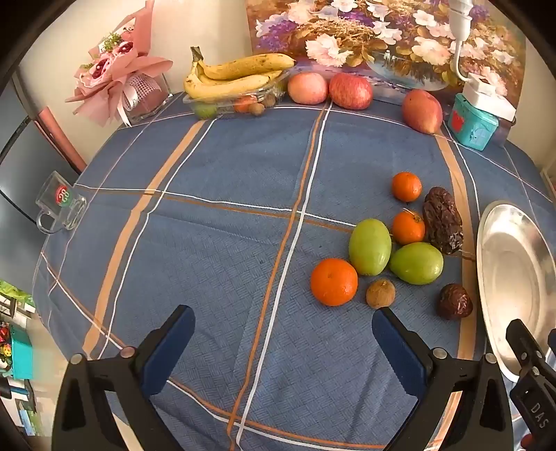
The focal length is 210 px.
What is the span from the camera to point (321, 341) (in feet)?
0.540

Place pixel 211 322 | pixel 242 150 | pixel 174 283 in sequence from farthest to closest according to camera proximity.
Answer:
pixel 242 150, pixel 174 283, pixel 211 322

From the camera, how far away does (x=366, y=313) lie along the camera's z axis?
0.170m

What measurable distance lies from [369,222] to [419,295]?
0.087 meters

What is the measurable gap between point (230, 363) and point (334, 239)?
15.2cm

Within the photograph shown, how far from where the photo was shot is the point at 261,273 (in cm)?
19.8

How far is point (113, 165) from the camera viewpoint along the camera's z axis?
0.342 meters

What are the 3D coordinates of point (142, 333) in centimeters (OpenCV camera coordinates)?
(-15.1, 9.8, 18.1)

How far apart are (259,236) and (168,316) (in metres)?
0.128

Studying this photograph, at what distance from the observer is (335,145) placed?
261 mm

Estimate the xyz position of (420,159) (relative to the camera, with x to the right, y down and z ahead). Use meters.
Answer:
(0.193, -0.116, 0.232)

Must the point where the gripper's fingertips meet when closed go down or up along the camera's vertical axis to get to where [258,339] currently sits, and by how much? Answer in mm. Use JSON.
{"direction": "down", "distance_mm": 48}

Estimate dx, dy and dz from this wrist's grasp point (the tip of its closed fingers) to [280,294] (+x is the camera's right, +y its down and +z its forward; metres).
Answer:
(-0.001, 0.011, 0.057)

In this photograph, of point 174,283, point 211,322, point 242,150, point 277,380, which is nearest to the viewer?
point 277,380

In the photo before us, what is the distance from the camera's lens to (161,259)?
0.218 meters

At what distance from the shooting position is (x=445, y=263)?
17.6cm

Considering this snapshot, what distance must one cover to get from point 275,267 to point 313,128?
0.216m

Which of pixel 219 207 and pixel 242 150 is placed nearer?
pixel 219 207

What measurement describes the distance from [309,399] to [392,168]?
0.884ft

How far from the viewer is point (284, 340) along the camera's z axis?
169mm

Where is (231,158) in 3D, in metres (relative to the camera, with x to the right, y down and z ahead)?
(-0.069, -0.119, 0.275)

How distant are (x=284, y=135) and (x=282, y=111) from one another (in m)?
0.078

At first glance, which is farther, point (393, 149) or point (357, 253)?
point (393, 149)

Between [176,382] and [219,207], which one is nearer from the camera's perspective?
[176,382]

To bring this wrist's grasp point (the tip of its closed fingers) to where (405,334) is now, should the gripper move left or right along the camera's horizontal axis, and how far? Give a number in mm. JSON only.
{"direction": "right", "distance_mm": 53}

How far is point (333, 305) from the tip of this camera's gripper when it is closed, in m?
0.055

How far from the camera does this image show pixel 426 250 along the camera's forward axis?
0.156m
